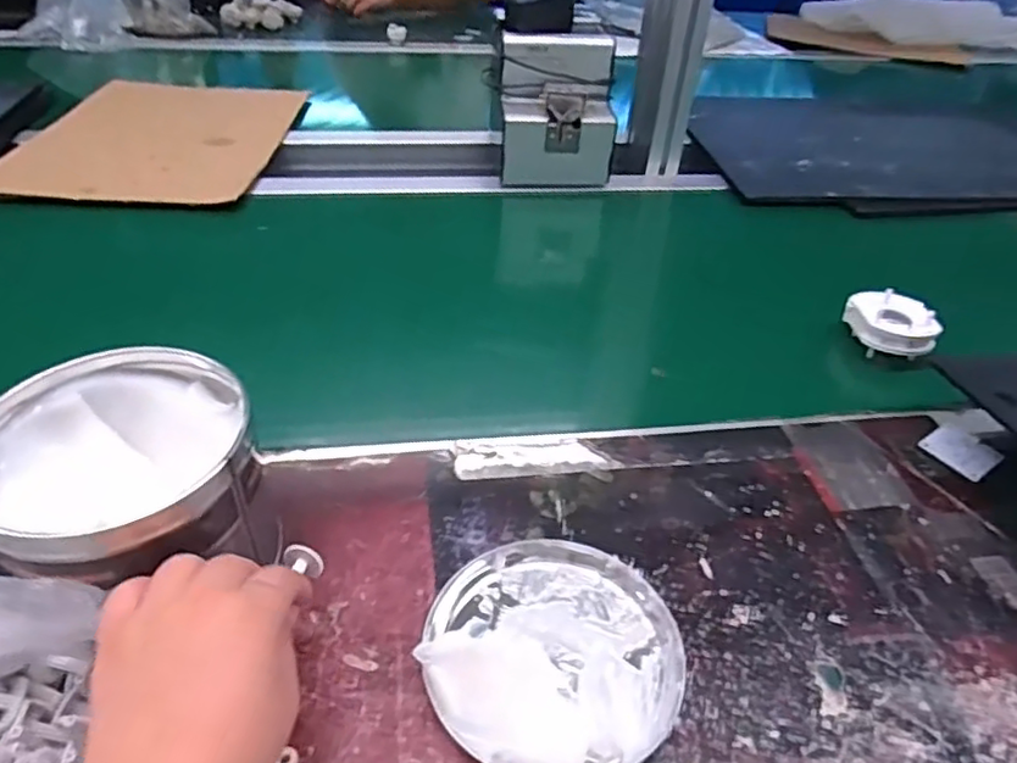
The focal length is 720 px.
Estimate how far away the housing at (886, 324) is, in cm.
59.1
